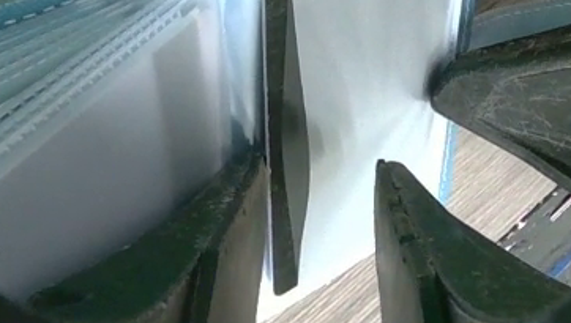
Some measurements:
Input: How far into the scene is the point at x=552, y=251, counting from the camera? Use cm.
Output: roughly 31.7 cm
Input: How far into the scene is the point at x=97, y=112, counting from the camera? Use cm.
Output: roughly 11.0 cm
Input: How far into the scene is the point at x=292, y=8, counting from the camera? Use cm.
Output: roughly 13.2 cm
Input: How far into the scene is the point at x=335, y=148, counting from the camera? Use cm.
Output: roughly 16.1 cm
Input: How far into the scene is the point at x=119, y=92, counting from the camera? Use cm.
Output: roughly 11.2 cm
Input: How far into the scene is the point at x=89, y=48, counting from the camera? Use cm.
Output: roughly 10.7 cm
